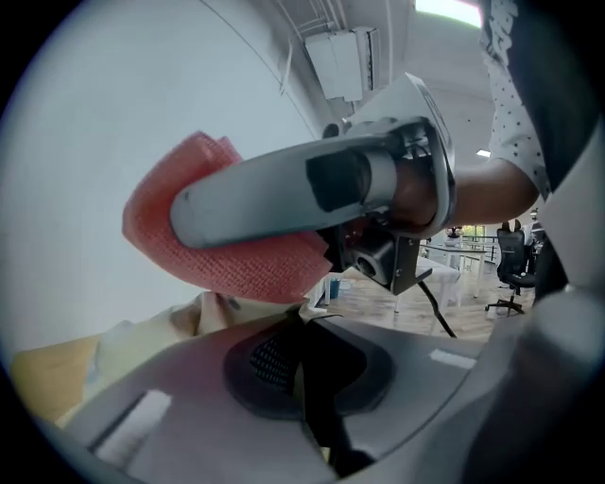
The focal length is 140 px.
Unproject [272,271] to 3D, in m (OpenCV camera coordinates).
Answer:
(-0.017, 0.018, 0.082)

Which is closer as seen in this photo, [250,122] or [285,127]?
[250,122]

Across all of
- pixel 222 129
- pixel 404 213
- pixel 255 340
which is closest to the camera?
pixel 255 340

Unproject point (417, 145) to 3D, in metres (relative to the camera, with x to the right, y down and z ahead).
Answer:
(0.068, -0.057, 0.061)

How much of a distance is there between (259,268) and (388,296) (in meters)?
2.57

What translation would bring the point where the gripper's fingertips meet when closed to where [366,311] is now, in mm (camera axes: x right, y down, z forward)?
(894, 949, 1679)

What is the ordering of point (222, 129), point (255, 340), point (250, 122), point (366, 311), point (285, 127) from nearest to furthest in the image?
point (255, 340)
point (222, 129)
point (250, 122)
point (285, 127)
point (366, 311)

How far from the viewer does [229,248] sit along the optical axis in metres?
0.07

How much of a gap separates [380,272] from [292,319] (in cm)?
7.4

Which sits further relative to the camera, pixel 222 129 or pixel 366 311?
pixel 366 311

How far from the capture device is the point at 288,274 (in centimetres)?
8.9

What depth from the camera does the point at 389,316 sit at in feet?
5.25

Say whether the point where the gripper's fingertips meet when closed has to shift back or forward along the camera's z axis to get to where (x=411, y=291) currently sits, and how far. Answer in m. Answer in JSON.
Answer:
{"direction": "forward", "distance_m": 1.885}

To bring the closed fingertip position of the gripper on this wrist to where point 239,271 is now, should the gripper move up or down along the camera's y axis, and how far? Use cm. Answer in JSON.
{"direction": "up", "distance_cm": 3.6}

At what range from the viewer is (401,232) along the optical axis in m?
0.09

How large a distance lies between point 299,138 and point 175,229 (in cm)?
138.8

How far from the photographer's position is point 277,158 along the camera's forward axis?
2.11 inches

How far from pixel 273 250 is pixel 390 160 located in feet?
0.28

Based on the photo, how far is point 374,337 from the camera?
48 mm

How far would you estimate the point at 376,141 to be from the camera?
60 millimetres

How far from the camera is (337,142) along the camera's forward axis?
5.8 centimetres

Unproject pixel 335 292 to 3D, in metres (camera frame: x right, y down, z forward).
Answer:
(0.539, 0.858, 2.232)

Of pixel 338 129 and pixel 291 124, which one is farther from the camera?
pixel 291 124

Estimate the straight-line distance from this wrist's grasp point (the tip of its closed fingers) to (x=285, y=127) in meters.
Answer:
1.19

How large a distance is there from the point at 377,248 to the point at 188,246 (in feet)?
0.39

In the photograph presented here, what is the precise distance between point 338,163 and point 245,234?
51mm

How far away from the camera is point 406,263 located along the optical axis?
10.0 centimetres
